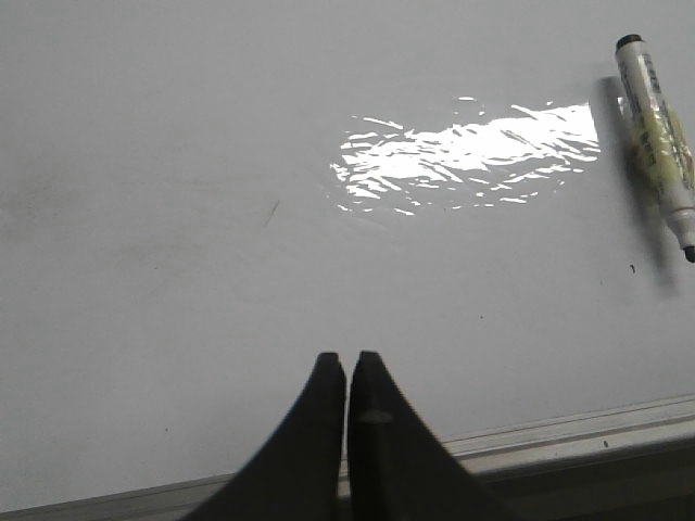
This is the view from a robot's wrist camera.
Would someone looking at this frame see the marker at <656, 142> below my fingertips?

no

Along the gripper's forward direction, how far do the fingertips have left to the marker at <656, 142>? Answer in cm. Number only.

17.3

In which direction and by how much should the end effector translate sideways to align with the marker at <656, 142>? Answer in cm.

15.8 right

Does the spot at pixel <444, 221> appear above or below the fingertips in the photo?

above

